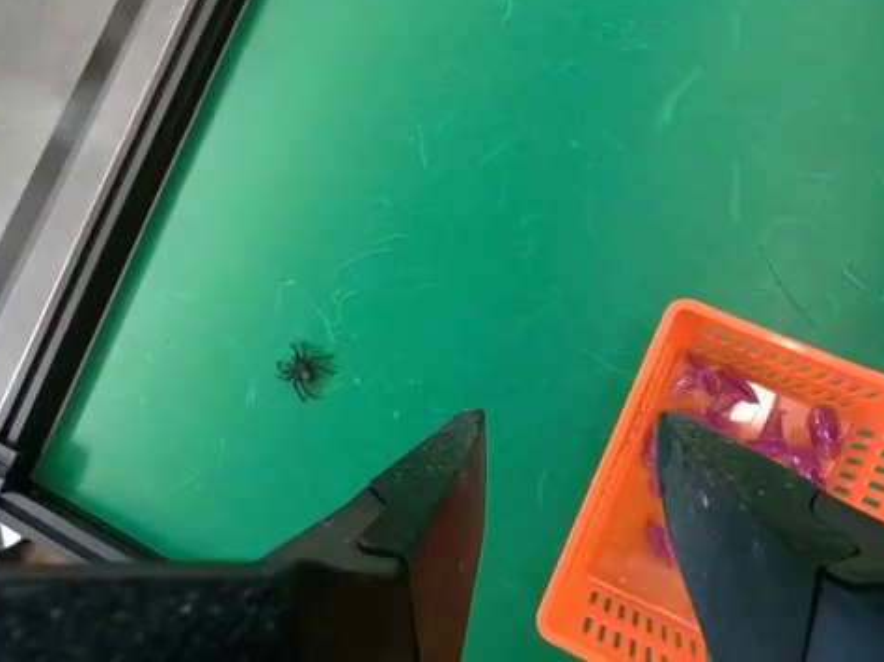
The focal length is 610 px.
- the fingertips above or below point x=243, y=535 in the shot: Above
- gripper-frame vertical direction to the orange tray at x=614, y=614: Down
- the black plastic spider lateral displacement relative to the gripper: 5 inches to the left
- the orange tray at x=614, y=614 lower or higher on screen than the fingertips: Lower
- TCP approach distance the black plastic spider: 8 inches
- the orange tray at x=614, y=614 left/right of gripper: Right
